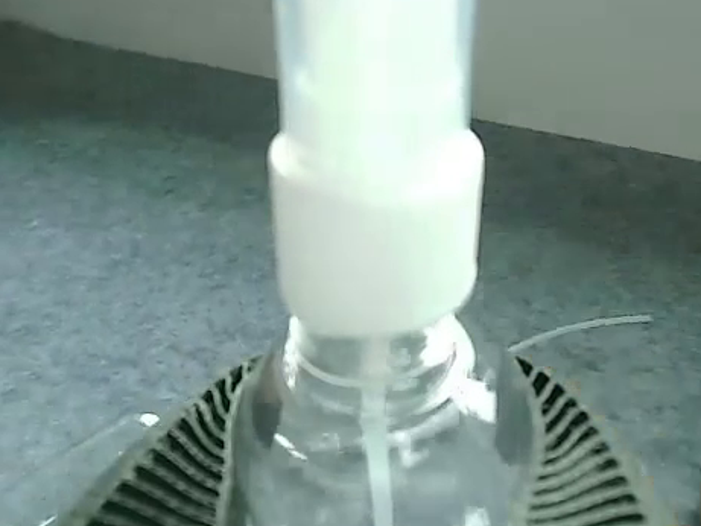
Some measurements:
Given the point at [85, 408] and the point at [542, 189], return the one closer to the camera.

It's the point at [85, 408].

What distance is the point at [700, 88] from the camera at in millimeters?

Maybe 399 millimetres.

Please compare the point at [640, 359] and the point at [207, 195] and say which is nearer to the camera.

The point at [640, 359] is closer to the camera.

